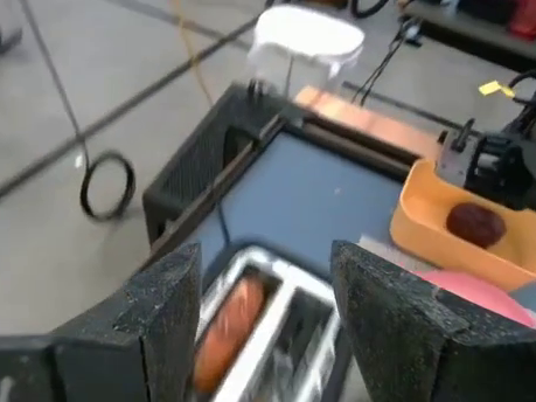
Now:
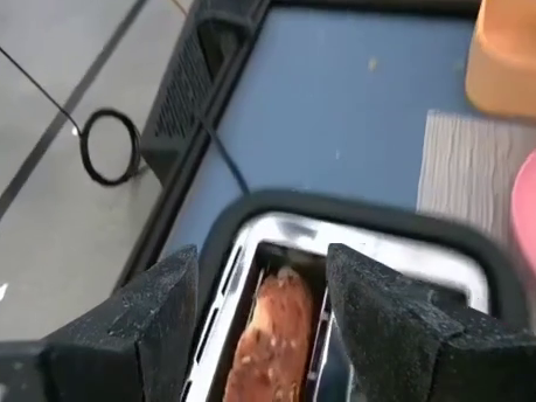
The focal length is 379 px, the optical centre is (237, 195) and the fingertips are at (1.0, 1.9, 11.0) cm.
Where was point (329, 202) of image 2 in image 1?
[295, 253]
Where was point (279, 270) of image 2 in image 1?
[253, 280]
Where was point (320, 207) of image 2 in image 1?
[288, 253]
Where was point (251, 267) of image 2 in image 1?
[240, 274]
